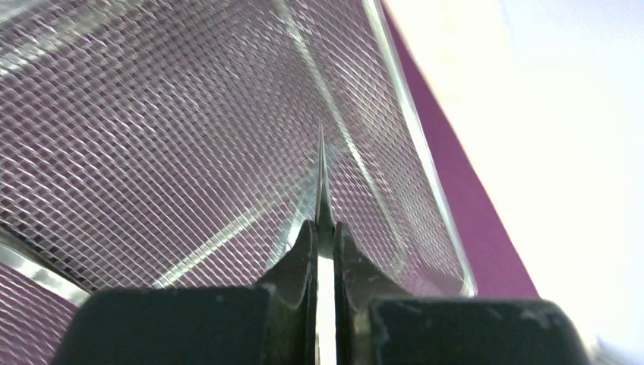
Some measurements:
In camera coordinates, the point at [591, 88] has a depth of 30.7 centimetres.
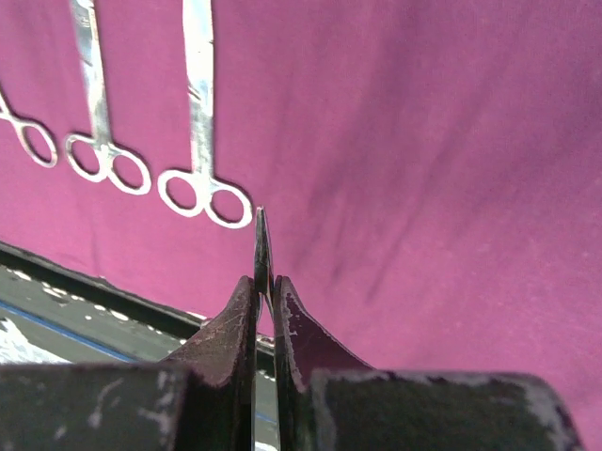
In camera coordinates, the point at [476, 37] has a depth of 13.4 centimetres.
